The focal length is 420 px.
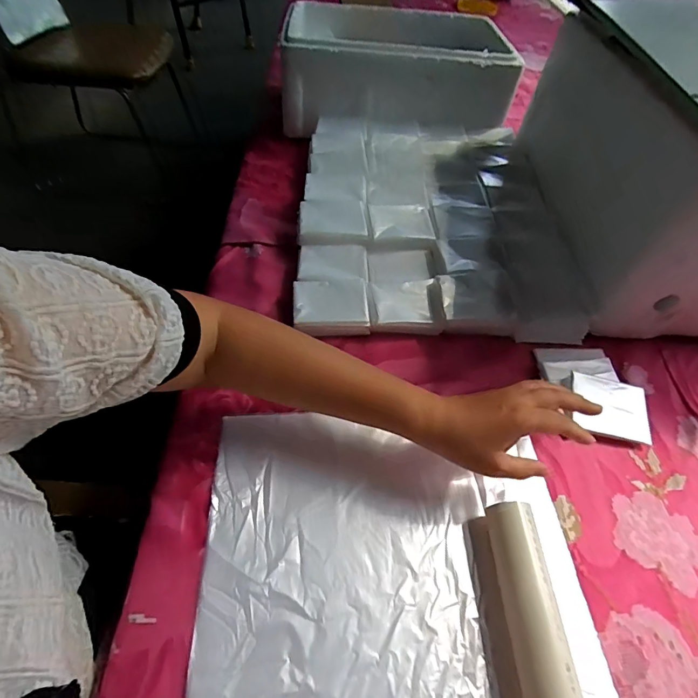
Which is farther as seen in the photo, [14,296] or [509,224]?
[509,224]

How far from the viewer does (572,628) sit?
33.2 centimetres

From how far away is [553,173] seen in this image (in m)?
0.588

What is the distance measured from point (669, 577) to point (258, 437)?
381 mm

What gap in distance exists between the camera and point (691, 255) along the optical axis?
41.2 cm

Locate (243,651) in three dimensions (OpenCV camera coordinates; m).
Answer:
(-0.077, 0.220, 0.307)

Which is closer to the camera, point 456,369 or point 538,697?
point 538,697

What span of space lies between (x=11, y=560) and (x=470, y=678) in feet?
1.011

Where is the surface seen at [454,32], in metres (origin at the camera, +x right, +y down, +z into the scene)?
(0.175, -0.522, 0.696)

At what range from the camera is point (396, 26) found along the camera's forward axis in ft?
2.143

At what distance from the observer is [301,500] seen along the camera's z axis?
376 millimetres

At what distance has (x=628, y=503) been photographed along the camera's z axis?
0.401 m

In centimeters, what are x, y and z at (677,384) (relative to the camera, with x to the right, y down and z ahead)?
(37.9, 4.1, 48.7)

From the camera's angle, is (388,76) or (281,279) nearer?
(281,279)

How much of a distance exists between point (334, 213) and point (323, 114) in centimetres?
25.7

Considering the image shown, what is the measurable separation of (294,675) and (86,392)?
0.243 meters

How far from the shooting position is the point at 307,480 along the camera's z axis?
388mm

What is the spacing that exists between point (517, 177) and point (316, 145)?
30.5 cm

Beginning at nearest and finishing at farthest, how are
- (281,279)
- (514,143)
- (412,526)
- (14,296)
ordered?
(14,296) → (412,526) → (281,279) → (514,143)

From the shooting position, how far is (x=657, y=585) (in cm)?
35.8

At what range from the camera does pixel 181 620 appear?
31.6 cm

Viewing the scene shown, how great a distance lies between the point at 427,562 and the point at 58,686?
25.7 cm

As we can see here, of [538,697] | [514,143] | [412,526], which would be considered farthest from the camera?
[514,143]
